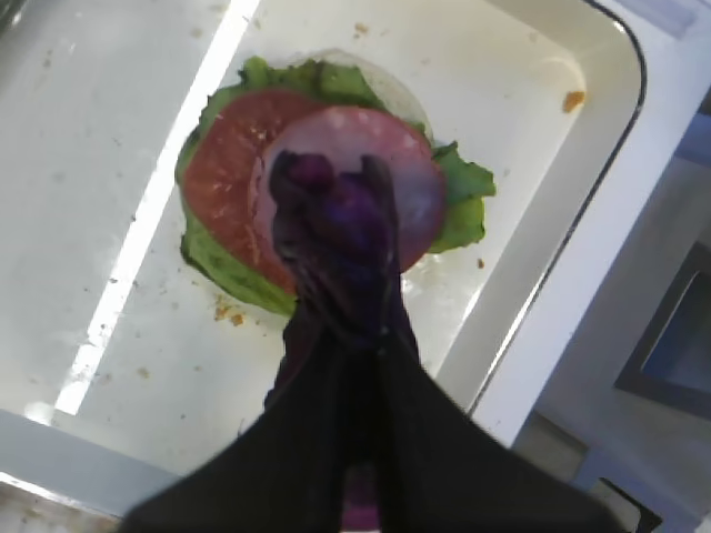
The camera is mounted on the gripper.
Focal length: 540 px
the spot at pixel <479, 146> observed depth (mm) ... 224
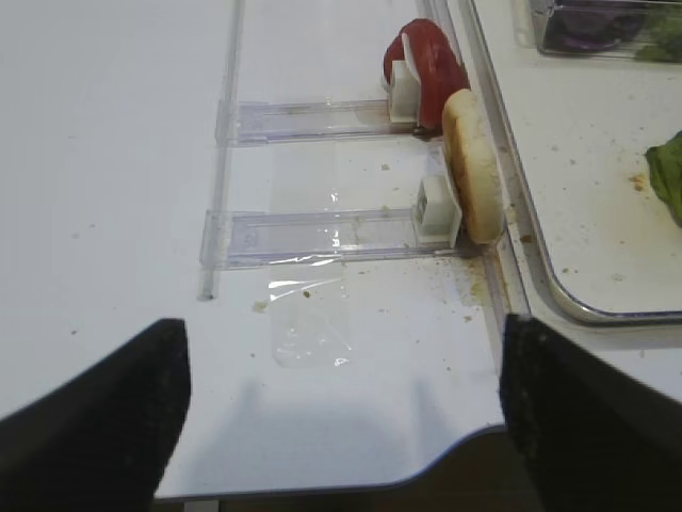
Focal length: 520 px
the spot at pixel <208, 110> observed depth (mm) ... 392
